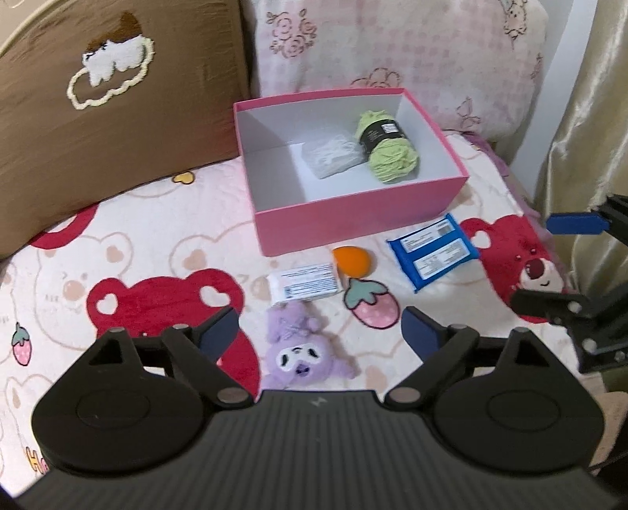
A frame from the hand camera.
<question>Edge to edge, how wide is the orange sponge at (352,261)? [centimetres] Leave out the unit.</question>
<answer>4.4</answer>
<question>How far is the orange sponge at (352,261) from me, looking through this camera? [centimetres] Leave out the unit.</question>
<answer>36.2</answer>
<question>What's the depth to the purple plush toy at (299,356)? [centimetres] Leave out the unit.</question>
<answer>29.6</answer>
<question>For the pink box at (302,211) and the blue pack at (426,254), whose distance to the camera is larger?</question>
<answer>blue pack</answer>
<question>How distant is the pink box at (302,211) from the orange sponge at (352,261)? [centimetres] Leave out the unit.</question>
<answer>9.7</answer>
